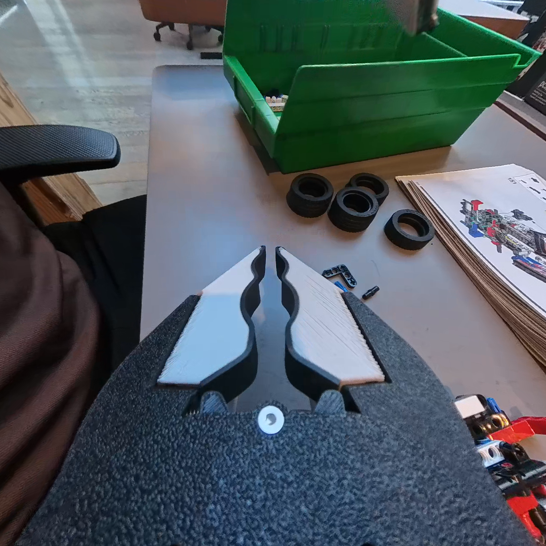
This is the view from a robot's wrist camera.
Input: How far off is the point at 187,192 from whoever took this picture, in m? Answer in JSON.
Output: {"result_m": 0.241}
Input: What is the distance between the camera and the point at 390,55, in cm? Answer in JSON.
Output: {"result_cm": 37.5}
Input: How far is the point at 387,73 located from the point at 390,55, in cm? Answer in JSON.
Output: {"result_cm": 26.9}
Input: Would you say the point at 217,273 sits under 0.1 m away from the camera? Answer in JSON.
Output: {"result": false}
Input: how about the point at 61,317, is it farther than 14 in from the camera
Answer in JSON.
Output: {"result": false}
